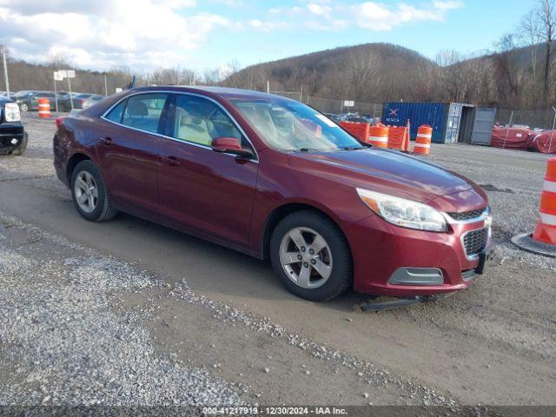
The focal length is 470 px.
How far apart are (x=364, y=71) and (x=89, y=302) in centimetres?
8161

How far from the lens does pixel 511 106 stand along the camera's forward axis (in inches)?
2005

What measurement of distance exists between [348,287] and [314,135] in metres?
1.62

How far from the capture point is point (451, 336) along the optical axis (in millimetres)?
3344

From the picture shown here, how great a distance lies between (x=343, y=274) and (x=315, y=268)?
0.84 feet

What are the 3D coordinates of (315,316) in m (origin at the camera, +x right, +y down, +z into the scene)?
(0.29, 0.82, 3.54)

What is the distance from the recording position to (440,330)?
3.42 m

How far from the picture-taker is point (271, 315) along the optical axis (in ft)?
11.6

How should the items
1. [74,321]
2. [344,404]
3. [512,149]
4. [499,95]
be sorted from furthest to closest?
[499,95], [512,149], [74,321], [344,404]

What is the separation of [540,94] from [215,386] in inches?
2252

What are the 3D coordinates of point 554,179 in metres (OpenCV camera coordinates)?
(3.09, -0.32, 5.20)

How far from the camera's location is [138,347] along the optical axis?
9.87 ft

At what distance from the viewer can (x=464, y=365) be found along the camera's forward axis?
300 centimetres

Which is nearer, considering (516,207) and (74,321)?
(74,321)

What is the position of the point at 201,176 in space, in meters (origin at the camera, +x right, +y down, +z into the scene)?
(-0.71, -0.29, 4.29)

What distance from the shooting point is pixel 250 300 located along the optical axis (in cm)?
378

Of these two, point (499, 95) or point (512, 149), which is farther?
point (499, 95)

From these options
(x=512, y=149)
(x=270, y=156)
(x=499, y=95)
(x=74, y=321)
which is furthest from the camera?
(x=499, y=95)

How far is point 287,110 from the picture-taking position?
4.76 metres

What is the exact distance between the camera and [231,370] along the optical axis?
2807mm

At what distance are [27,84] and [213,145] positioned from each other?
7388 cm

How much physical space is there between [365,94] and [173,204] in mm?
74897

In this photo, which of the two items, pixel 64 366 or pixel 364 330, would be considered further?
pixel 364 330
